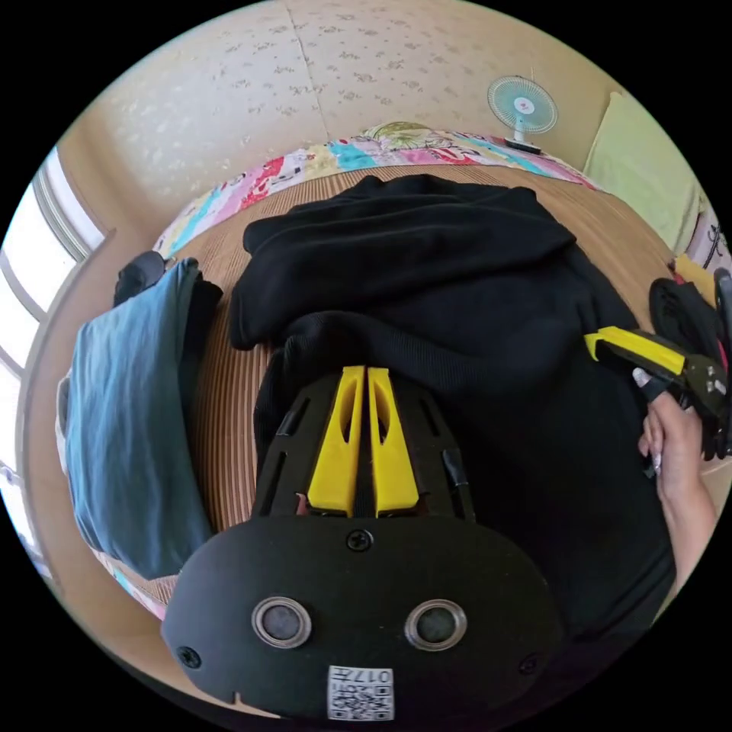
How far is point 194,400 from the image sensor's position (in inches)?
6.17

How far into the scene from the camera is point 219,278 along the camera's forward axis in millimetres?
241

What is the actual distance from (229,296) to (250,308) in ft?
0.326

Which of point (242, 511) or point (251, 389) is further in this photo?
point (251, 389)

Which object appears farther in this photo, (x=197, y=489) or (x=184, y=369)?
(x=184, y=369)

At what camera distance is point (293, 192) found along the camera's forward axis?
0.368 meters

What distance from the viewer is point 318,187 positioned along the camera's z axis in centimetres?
35.1

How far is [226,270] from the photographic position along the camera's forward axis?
0.247 metres

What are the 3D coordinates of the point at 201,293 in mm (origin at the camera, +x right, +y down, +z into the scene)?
(-198, -95, 200)

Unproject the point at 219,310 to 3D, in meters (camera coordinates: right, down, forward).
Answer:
(-0.171, -0.072, 0.206)

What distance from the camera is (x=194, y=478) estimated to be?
0.122 metres

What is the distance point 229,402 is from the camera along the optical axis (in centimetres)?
14.9

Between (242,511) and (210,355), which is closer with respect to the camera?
(242,511)

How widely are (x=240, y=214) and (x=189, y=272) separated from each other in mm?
334

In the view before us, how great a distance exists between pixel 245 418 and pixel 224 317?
12.8 centimetres

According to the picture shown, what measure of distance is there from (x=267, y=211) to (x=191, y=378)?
374 mm

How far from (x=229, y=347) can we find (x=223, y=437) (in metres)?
0.084

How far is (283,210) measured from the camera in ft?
1.023

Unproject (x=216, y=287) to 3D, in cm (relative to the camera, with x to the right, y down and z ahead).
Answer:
(-18.6, -10.5, 21.2)

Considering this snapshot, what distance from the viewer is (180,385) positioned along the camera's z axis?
15.8 cm

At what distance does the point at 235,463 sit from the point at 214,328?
0.148 m
